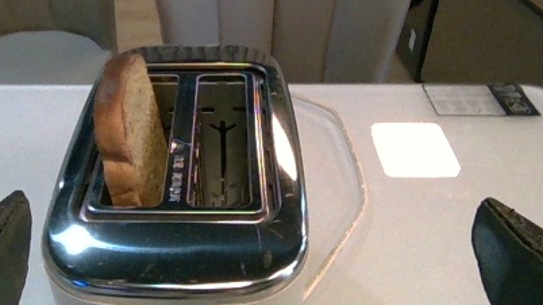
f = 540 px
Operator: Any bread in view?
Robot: yes
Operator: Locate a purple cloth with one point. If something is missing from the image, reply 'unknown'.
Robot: unknown
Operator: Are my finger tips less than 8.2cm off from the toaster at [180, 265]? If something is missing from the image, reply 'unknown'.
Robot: no
